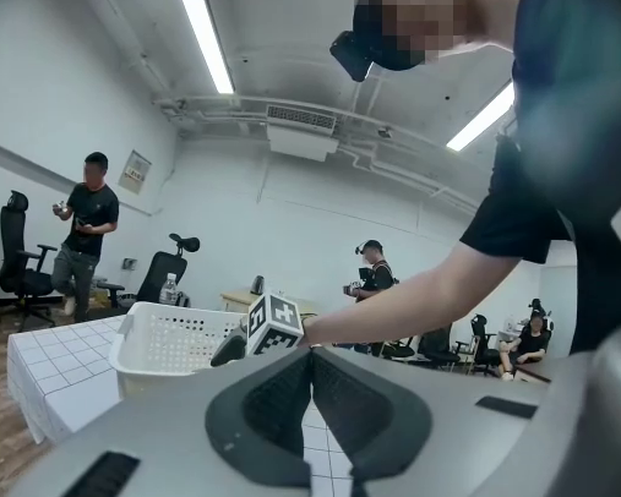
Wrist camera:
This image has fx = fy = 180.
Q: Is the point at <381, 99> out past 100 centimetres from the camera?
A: yes
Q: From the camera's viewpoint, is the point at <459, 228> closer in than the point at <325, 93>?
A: no
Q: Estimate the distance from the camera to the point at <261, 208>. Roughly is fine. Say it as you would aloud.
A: two hundred seventy-three centimetres
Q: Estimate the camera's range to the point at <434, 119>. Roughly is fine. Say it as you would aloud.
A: two hundred eight centimetres
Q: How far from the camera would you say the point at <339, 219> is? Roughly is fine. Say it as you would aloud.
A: two hundred seventy-seven centimetres
